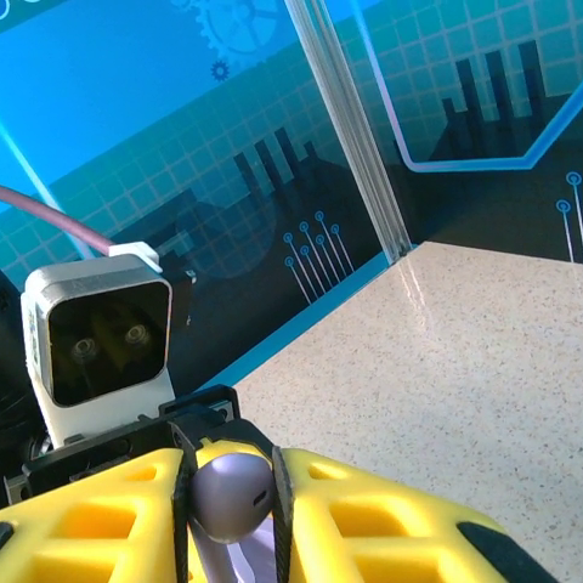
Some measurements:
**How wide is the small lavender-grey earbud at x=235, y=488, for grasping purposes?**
0.6 inches

